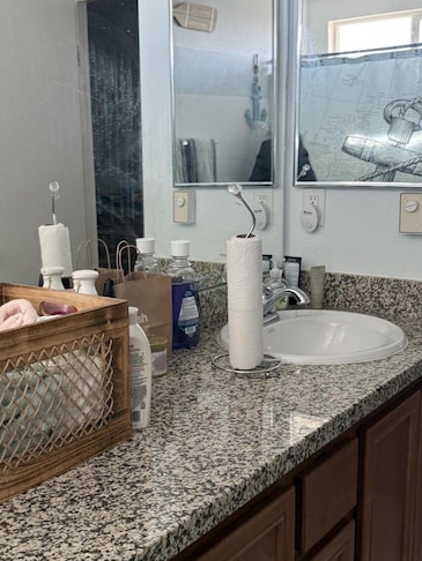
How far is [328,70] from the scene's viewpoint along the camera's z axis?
211cm

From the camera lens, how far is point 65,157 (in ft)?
4.62

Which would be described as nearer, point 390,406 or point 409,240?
point 390,406

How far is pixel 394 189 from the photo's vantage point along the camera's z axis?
2067 millimetres

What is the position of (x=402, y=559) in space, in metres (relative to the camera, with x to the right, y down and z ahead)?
(0.48, 0.70, 1.77)

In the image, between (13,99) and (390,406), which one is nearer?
(13,99)

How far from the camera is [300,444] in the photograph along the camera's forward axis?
1.19m

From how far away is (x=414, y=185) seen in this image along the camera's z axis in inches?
79.6

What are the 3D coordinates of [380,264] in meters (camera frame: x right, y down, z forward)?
(0.52, -0.05, 2.14)

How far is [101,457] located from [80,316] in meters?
0.25

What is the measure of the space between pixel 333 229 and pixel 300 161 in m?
0.24

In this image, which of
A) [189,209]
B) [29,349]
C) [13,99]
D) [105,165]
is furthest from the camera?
[189,209]

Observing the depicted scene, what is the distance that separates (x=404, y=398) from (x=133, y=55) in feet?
3.43

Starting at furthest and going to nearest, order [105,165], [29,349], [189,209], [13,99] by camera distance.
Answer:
[189,209], [105,165], [13,99], [29,349]

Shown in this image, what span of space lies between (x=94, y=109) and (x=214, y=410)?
2.29 feet

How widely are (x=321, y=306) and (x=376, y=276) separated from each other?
19cm

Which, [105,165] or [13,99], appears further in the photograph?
[105,165]

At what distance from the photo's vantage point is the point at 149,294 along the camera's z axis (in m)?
1.59

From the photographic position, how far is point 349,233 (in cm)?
217

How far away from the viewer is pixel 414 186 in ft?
6.64

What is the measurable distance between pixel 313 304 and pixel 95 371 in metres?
1.25

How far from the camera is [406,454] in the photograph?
1697 millimetres

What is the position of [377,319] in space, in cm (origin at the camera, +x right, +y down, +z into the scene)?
(47, 11, 199)
